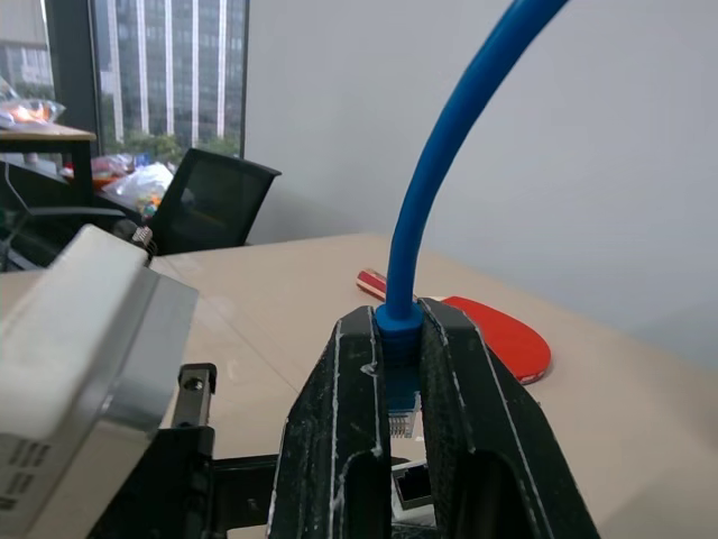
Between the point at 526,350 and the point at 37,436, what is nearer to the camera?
the point at 37,436

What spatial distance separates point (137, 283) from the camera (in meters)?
0.09

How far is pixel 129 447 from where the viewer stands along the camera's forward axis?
7.9 cm

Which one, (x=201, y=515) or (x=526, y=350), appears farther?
(x=526, y=350)

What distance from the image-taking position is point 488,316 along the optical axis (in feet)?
1.69

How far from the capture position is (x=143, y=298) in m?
0.09

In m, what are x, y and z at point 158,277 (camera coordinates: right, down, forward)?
(-0.044, 0.002, 0.099)

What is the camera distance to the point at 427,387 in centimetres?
7.9

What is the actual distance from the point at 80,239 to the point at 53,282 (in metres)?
0.01

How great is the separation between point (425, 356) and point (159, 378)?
0.05m

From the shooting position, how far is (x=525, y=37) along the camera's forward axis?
0.209ft

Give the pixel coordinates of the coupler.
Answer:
(414, 486)

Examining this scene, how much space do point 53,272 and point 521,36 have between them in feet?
0.30

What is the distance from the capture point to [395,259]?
83 millimetres

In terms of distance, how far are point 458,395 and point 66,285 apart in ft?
0.24

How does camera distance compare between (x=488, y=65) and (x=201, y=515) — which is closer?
(x=488, y=65)

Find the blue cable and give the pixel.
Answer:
[449,147]

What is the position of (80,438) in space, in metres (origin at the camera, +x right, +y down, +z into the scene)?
(-0.045, 0.028, 0.072)

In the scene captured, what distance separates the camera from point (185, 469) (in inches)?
4.98
